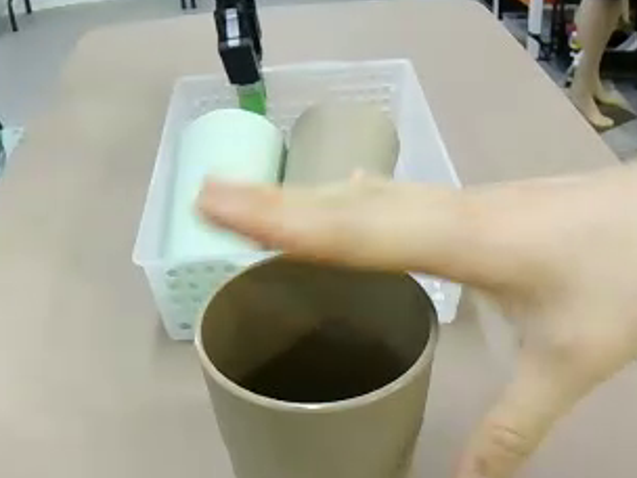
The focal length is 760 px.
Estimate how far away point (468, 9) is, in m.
1.01
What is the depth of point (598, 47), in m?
2.35
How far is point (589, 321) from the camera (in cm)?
21.8
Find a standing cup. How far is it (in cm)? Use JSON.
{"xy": [317, 441], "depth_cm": 24.9}
